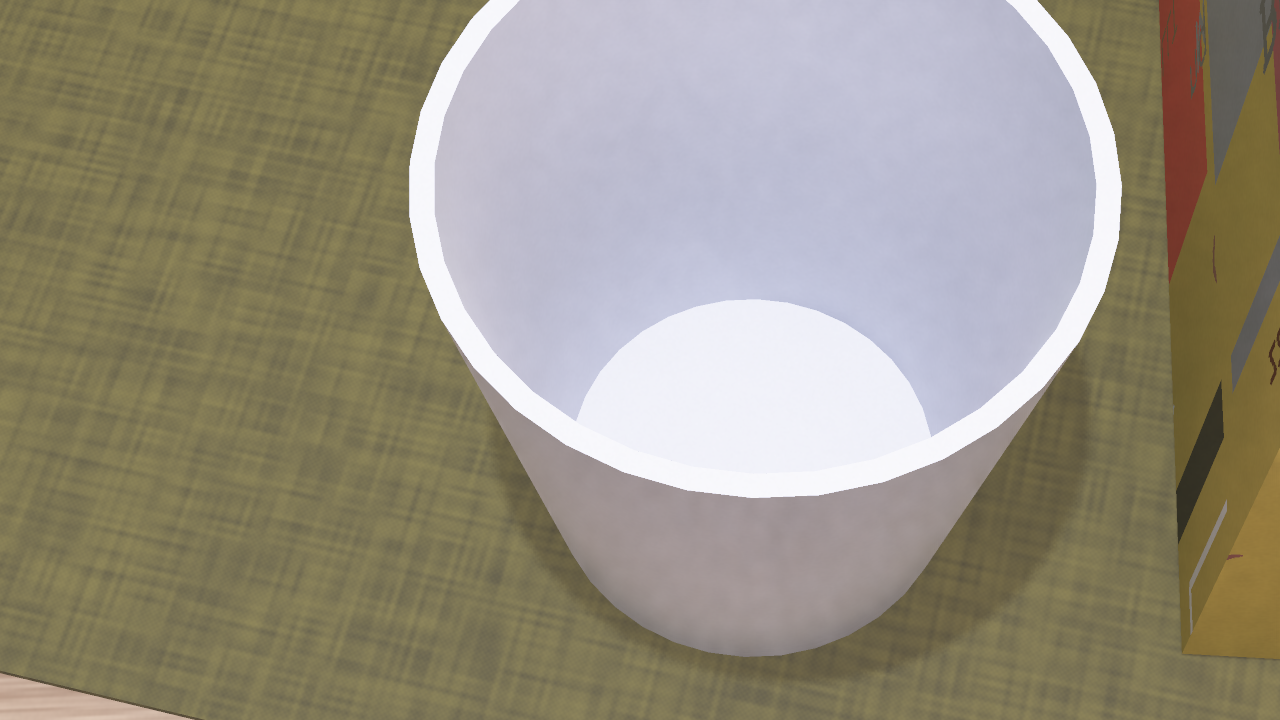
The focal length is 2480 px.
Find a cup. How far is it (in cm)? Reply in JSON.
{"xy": [762, 281], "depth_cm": 37.7}
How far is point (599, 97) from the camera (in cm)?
33.5
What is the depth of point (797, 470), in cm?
36.7
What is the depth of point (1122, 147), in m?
0.397
